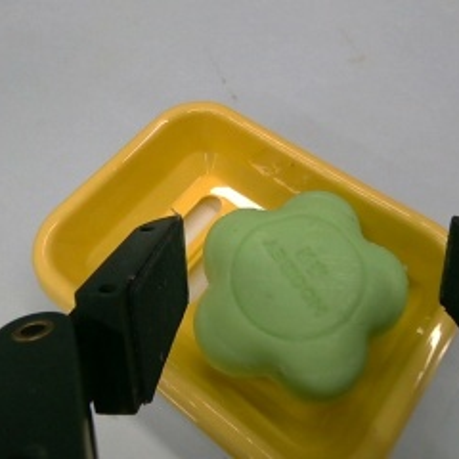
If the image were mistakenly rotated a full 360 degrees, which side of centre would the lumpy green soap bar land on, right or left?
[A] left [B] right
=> B
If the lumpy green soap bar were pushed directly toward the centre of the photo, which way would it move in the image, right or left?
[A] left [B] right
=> A
